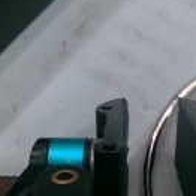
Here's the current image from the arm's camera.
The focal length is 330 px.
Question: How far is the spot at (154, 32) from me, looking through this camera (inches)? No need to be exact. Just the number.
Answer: 5

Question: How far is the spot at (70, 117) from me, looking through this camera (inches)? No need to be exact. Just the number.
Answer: 5

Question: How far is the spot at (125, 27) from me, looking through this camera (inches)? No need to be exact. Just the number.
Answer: 5

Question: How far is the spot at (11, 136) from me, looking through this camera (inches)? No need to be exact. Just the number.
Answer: 5

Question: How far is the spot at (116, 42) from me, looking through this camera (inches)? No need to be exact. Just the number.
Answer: 5

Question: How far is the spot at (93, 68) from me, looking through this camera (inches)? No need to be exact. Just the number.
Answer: 5

